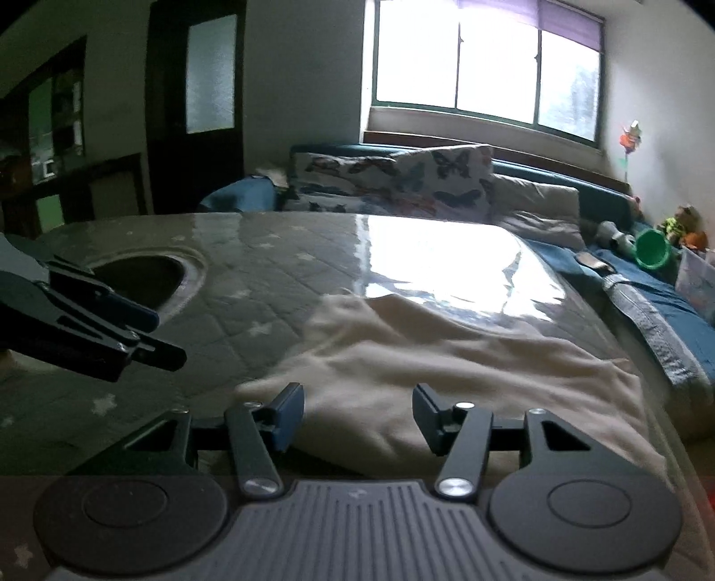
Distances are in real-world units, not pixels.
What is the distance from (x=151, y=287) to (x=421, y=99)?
2.662m

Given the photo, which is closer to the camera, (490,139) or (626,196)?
(626,196)

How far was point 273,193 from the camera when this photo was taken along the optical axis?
1652 mm

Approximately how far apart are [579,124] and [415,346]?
315.2 cm

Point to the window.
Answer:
(483, 63)

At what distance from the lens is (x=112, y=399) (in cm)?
20.0

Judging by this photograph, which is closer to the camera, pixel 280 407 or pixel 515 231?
pixel 280 407

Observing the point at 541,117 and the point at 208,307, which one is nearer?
the point at 208,307

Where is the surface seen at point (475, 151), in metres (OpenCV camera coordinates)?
(0.663, -0.891, 1.630)

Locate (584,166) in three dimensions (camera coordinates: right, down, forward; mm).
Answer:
(1938, -1235, 2168)

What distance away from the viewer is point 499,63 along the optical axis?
200.5 cm

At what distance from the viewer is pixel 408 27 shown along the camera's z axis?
1964mm

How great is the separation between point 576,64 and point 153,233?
332.5 cm

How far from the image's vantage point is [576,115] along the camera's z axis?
2077mm

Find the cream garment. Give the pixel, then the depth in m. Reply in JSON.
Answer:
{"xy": [447, 358], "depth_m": 0.228}

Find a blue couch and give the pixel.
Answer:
(662, 304)

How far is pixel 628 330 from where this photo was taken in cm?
106.0

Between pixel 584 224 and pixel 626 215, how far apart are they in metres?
0.437

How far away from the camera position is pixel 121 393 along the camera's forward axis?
207 millimetres

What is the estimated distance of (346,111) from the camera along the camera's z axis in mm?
1810
